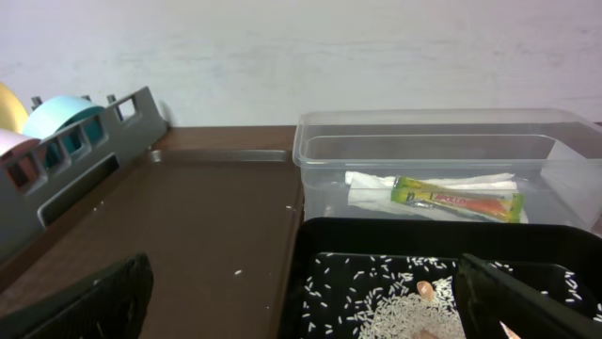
Distance from the jaw tips to the black tray at <542, 250> along the approach axis?

Around 15.9 cm.

Estimate how far the dark brown serving tray at <199, 207> sits to the left or right of the gripper tips.

13.0 cm left.

Suppose you drive the end effector forward by 13 cm. Would you still come up short of the dark brown serving tray at <199, 207>? Yes or no?

Yes.

